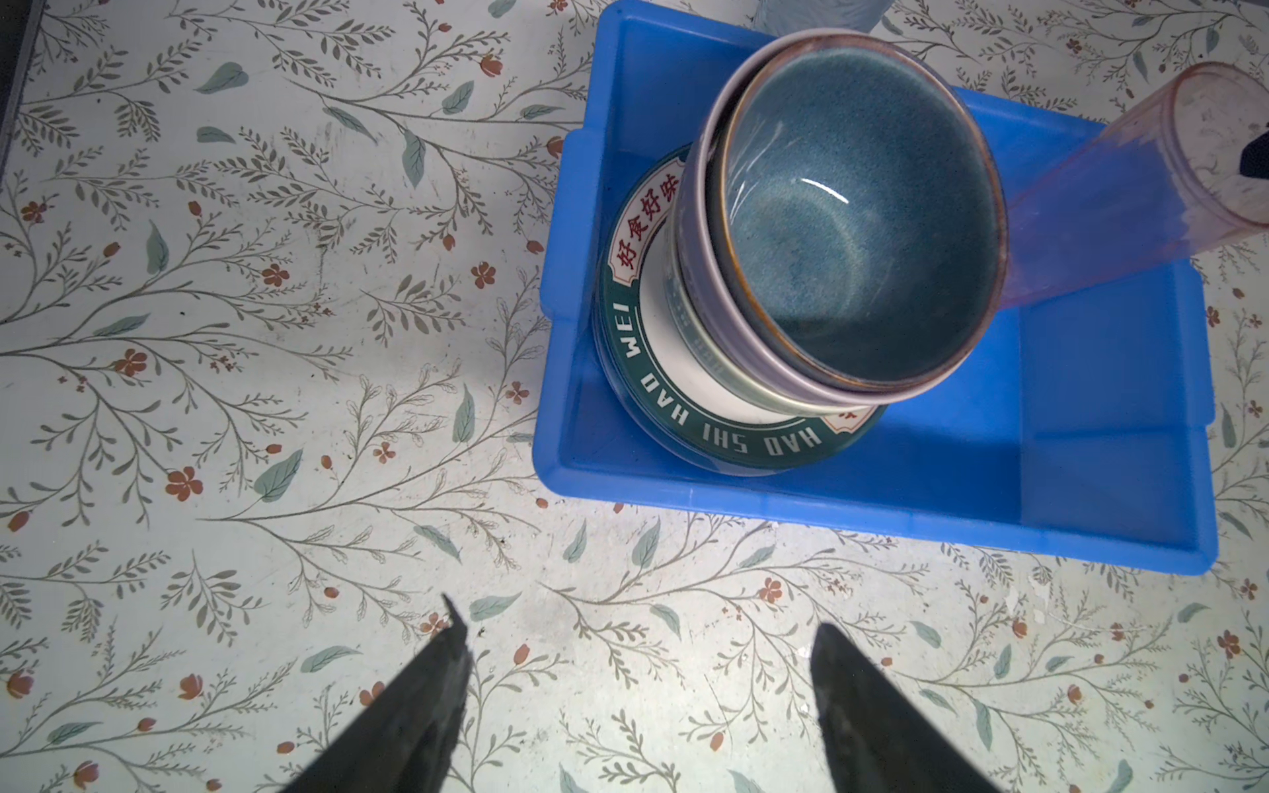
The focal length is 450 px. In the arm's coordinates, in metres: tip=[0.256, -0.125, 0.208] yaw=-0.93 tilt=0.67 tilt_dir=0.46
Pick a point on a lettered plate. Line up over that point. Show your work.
Lettered plate: at (686, 418)
Where the gripper would land: (587, 542)
Gap right in the image ≈ 0.053 m
Gap up in the image ≈ 0.070 m
Image right, in the arm's axes = (cos(yaw), sin(yaw)) = (cos(-0.93), sin(-0.93)) = (0.598, -0.802)
Image up, in the arm's axes = (-sin(yaw), cos(yaw)) = (0.802, 0.598)
Move = gap right × image right + gap up × image up = 0.053 × (0.598, -0.802) + 0.070 × (0.802, 0.598) = (0.088, -0.001) m
New position = tip + move = (0.256, -0.125) + (0.088, -0.001) = (0.344, -0.126) m
Distance to move = √(0.088² + (-0.001)²) = 0.088 m
Lined up to begin with (within 0.02 m)? 0.088 ≥ 0.02, so no
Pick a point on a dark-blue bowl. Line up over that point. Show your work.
Dark-blue bowl: at (858, 220)
Where the gripper would land: (587, 542)
Gap right in the image ≈ 0.141 m
Gap up in the image ≈ 0.167 m
Image right, in the arm's axes = (cos(yaw), sin(yaw)) = (cos(-0.93), sin(-0.93)) = (0.598, -0.802)
Image up, in the arm's axes = (-sin(yaw), cos(yaw)) = (0.802, 0.598)
Move = gap right × image right + gap up × image up = 0.141 × (0.598, -0.802) + 0.167 × (0.802, 0.598) = (0.218, -0.013) m
New position = tip + move = (0.256, -0.125) + (0.218, -0.013) = (0.474, -0.138) m
Distance to move = √(0.218² + (-0.013)²) = 0.218 m
Lined up to begin with (within 0.02 m)? 0.218 ≥ 0.02, so no
